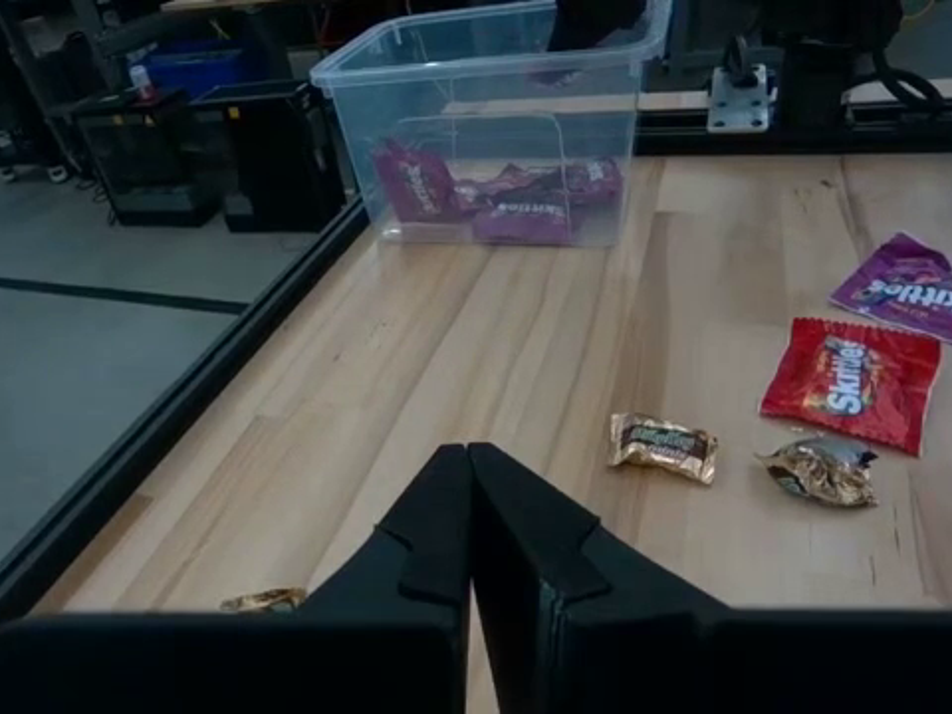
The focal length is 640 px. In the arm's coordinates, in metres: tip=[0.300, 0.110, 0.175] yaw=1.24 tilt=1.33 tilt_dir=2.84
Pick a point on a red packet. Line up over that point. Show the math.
Red packet: pixel (857, 369)
Going straight down, the gripper lands: below the picture
Error right in the picture: about 0.212 m
Error up in the picture: about 0.196 m
Picture right, in the arm's axes = (cos(yaw), sin(yaw)) = (cos(1.24), sin(1.24)) = (0.325, 0.946)
Picture up, in the arm's axes = (-sin(yaw), cos(yaw)) = (-0.946, 0.325)
Move = error right * picture right + error up * picture up = 0.212 * (0.325, 0.946) + 0.196 * (-0.946, 0.325) = (-0.117, 0.264) m
New position = tip + move = (0.300, 0.110) + (-0.117, 0.264) = (0.183, 0.374) m
Length of the move = sqrt((-0.117)^2 + 0.264^2) = 0.289 m
Already lined up (within 0.02 m)? 0.289 >= 0.02, so no
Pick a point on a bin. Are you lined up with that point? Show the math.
Bin: pixel (486, 119)
Going straight down, the gripper lands: below the picture
Error right in the picture: about 0.047 m
Error up in the picture: about 0.404 m
Picture right, in the arm's axes = (cos(yaw), sin(yaw)) = (cos(1.24), sin(1.24)) = (0.325, 0.946)
Picture up, in the arm's axes = (-sin(yaw), cos(yaw)) = (-0.946, 0.325)
Move = error right * picture right + error up * picture up = 0.047 * (0.325, 0.946) + 0.404 * (-0.946, 0.325) = (-0.367, 0.176) m
New position = tip + move = (0.300, 0.110) + (-0.367, 0.176) = (-0.067, 0.286) m
Length of the move = sqrt((-0.367)^2 + 0.176^2) = 0.407 m
Lined up (within 0.02 m)? 0.407 >= 0.02, so no
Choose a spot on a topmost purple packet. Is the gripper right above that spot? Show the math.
Topmost purple packet: pixel (905, 290)
Going straight down, the gripper lands: below the picture
Error right in the picture: about 0.281 m
Error up in the picture: about 0.267 m
Picture right, in the arm's axes = (cos(yaw), sin(yaw)) = (cos(1.24), sin(1.24)) = (0.325, 0.946)
Picture up, in the arm's axes = (-sin(yaw), cos(yaw)) = (-0.946, 0.325)
Move = error right * picture right + error up * picture up = 0.281 * (0.325, 0.946) + 0.267 * (-0.946, 0.325) = (-0.161, 0.353) m
New position = tip + move = (0.300, 0.110) + (-0.161, 0.353) = (0.139, 0.463) m
Length of the move = sqrt((-0.161)^2 + 0.353^2) = 0.388 m
Lined up (within 0.02 m)? 0.388 >= 0.02, so no
